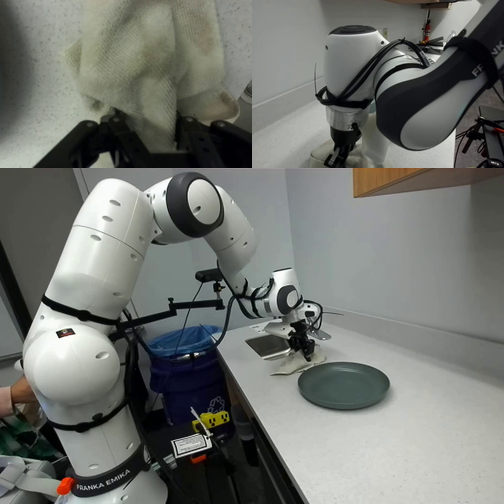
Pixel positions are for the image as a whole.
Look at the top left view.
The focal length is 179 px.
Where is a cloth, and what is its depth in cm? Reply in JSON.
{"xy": [144, 60], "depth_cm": 13.4}
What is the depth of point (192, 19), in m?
0.135
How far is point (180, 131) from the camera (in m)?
0.124
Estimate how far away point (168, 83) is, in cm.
13.6
